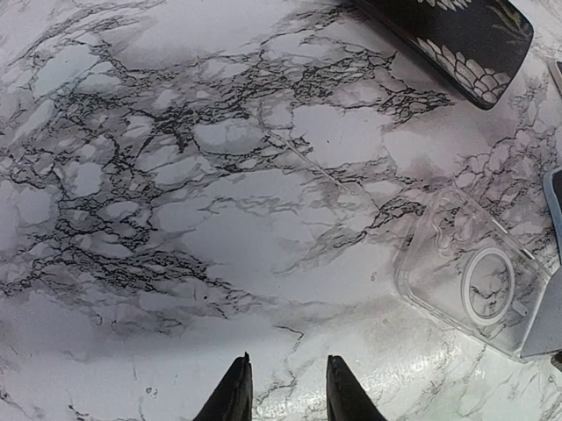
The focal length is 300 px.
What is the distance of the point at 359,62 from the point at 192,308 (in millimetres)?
188

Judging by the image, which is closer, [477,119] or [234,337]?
[234,337]

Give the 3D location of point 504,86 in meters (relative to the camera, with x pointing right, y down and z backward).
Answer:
(0.166, -0.099, -0.168)

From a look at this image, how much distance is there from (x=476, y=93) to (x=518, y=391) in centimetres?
23.8

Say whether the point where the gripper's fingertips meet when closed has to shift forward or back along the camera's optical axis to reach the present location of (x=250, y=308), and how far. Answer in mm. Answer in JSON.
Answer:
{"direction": "forward", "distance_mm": 58}

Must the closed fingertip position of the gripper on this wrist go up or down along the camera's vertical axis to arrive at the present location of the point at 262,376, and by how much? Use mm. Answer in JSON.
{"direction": "down", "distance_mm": 35}

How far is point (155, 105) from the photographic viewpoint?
161 millimetres

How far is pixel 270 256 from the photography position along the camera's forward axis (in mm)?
156

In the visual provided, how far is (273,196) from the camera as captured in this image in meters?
0.161

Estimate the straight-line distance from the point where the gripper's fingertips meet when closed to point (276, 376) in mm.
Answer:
65

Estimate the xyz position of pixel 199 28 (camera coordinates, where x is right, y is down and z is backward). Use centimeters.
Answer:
(-6.0, -13.1, -17.2)

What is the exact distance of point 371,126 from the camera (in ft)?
0.574

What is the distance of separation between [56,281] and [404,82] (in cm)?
26.3

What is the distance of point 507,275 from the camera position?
17.3 cm

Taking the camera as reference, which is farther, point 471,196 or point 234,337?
point 471,196

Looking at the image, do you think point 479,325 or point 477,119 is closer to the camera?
point 479,325

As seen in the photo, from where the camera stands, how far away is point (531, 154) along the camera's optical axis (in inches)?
7.62

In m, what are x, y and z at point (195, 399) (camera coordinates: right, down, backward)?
(-0.051, 0.103, -0.139)

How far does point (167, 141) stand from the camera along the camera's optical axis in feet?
0.520

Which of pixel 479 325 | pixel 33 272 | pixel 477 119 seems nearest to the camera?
pixel 33 272

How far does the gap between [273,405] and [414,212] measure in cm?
14.1

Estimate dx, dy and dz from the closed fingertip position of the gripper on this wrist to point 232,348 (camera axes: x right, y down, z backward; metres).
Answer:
(-0.030, 0.018, -0.054)

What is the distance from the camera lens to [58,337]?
0.133m

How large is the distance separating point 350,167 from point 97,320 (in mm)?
173

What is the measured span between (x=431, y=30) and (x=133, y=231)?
259mm

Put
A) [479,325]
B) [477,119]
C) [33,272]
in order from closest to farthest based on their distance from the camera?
[33,272], [479,325], [477,119]

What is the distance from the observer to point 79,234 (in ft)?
0.474
